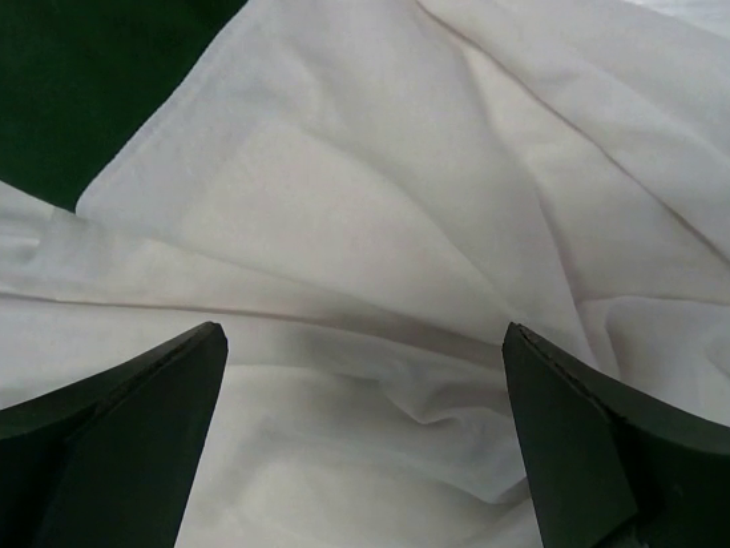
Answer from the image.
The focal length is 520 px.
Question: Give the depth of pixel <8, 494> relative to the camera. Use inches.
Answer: Roughly 2.6 in

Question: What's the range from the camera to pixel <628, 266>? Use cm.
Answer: Roughly 16.5 cm

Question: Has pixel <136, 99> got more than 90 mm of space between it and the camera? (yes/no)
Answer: Yes

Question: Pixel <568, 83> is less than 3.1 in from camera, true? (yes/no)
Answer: No

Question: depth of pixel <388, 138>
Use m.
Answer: Roughly 0.173 m

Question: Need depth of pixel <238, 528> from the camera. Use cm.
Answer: Roughly 24.0 cm

